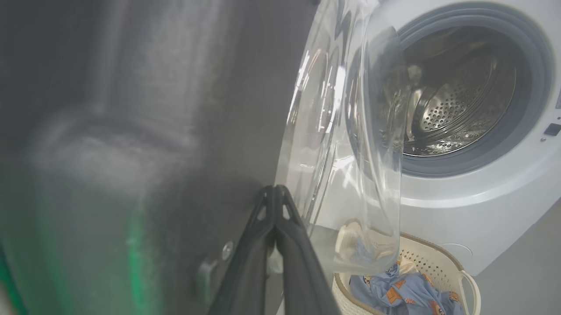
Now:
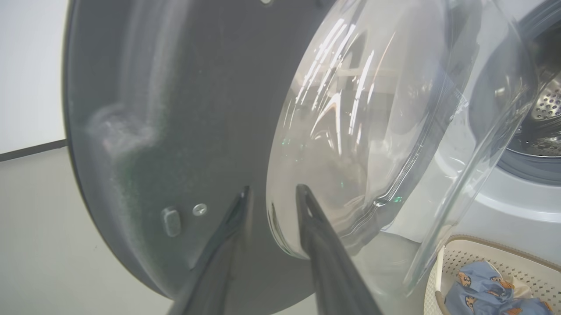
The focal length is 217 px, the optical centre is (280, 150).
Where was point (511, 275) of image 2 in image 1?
[401, 256]
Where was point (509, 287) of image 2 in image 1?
[396, 263]
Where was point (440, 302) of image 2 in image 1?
[338, 279]
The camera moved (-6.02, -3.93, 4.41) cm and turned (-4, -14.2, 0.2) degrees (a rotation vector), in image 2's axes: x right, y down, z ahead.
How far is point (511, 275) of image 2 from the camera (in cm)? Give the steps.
In image 1: (401, 256)
Lens distortion: too large to triangulate
Depth ≈ 43.6 cm
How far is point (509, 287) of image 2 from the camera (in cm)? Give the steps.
In image 1: (396, 263)
Lens distortion: too large to triangulate
Depth ≈ 38.6 cm
